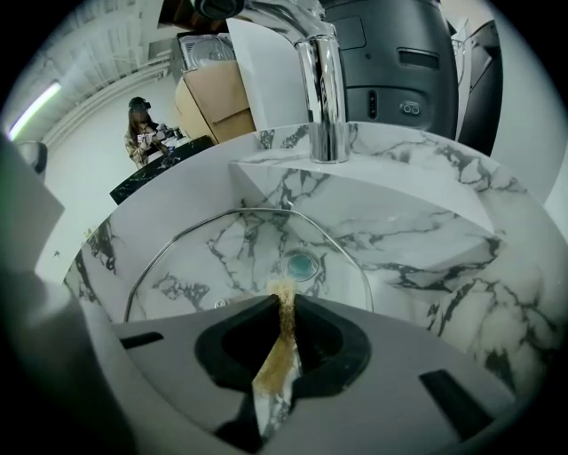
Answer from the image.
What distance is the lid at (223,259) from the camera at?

0.234 m

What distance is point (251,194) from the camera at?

0.261 m

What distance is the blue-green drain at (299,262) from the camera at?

0.204 m

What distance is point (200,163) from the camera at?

0.208 m

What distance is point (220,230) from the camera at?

0.296 m

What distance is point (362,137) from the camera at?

0.133 m

